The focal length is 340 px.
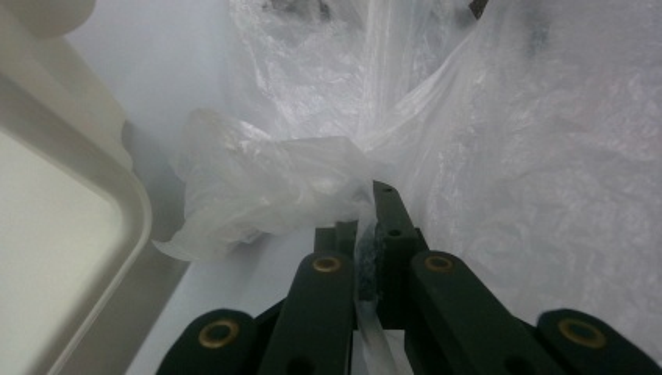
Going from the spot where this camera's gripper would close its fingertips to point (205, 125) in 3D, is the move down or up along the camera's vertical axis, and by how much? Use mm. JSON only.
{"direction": "up", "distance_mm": 28}

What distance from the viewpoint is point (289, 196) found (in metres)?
0.10

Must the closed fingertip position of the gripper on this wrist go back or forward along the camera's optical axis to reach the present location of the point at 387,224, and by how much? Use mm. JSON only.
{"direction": "back", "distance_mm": 31}

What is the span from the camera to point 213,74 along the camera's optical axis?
134 millimetres

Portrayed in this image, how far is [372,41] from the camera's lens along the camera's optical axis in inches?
6.16

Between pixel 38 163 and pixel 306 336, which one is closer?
pixel 306 336

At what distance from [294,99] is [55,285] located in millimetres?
103

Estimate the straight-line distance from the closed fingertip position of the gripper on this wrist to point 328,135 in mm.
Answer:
33

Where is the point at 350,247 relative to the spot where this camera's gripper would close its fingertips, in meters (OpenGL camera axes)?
(-0.005, -0.007, 0.031)

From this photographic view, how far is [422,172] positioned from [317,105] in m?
0.05

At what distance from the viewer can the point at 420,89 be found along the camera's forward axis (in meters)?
0.16

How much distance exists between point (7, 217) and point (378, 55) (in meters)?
0.15

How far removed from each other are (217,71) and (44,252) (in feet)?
0.29

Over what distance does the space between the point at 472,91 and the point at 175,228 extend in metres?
0.14

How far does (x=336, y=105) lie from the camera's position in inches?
5.43

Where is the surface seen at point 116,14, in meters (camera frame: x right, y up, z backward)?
(-0.095, 0.077, -0.149)

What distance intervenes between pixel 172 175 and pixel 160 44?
69 mm

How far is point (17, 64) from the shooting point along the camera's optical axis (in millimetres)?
61

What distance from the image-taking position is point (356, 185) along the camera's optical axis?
10.7 centimetres

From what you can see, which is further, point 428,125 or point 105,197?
point 428,125

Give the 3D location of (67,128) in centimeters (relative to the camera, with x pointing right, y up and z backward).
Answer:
(-5.3, 1.2, -6.8)

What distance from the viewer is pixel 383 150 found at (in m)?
0.13

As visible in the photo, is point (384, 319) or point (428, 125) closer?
point (384, 319)

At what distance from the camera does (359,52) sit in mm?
154

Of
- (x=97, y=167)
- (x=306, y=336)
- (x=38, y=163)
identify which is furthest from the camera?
(x=38, y=163)

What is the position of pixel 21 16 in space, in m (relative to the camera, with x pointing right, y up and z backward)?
(-0.057, 0.031, -0.062)

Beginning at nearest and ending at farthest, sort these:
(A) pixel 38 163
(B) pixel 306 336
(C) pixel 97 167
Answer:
(B) pixel 306 336
(C) pixel 97 167
(A) pixel 38 163
